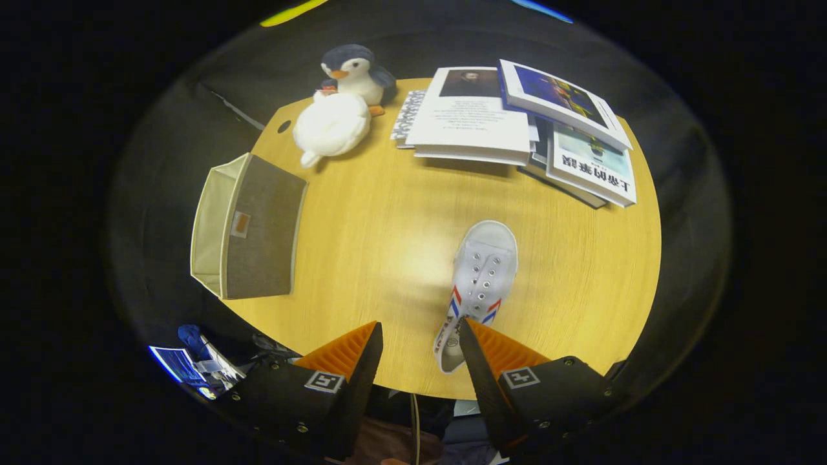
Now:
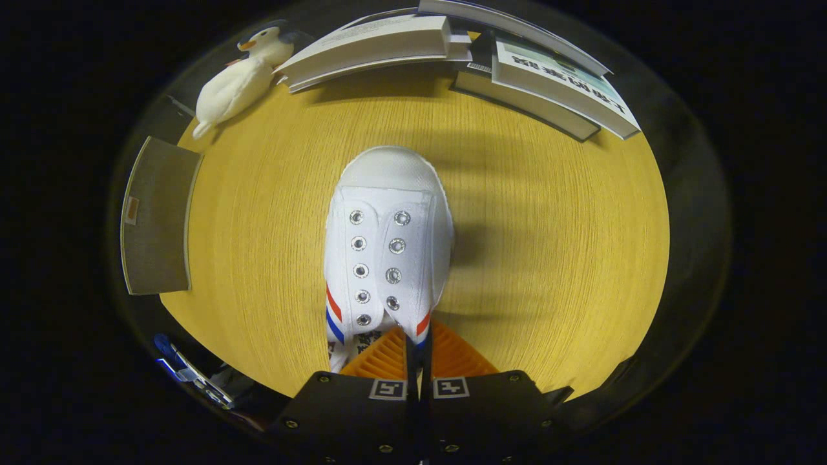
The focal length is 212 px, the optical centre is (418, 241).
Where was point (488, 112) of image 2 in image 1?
[538, 190]
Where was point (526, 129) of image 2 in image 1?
[560, 202]
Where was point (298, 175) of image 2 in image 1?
[422, 223]
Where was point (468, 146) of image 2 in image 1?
[525, 215]
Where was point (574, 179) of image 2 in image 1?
[584, 234]
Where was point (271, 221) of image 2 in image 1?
[401, 250]
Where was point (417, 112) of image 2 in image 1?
[498, 189]
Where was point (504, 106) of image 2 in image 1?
[549, 184]
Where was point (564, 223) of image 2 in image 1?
[574, 262]
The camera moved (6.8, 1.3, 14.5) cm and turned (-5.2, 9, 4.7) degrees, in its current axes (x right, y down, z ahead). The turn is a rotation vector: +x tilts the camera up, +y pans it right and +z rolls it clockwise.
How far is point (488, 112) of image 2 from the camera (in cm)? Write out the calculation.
In image 1: (538, 190)
Lens distortion: too large to triangulate
Depth by eye ≈ 17.0 cm
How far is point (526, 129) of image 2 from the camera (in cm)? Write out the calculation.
In image 1: (560, 202)
Lens distortion: too large to triangulate
Depth by eye ≈ 16.8 cm
